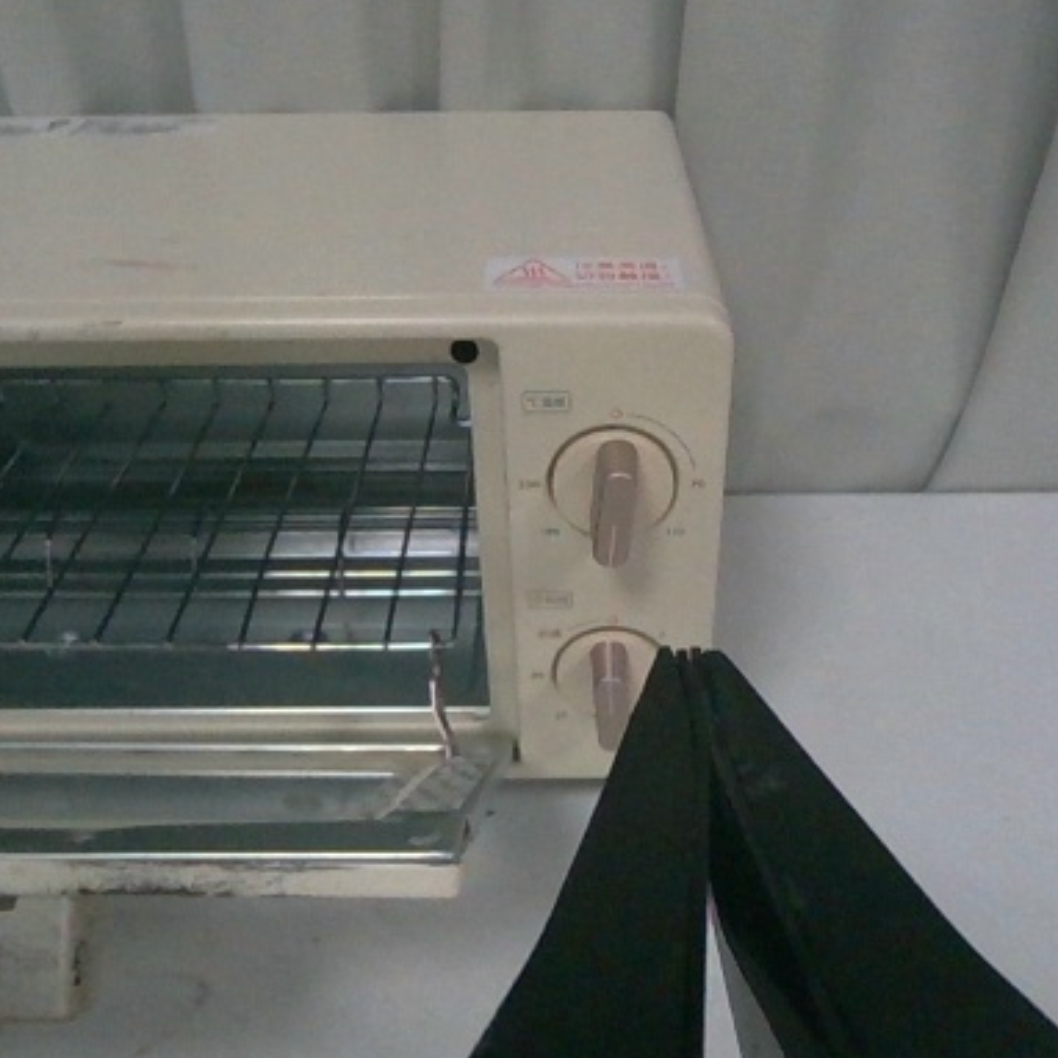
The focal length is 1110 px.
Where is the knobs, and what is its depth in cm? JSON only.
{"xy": [613, 502], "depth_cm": 30.6}
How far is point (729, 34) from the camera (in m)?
0.437
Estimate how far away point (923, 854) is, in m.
0.396
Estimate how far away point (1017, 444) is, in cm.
55.8
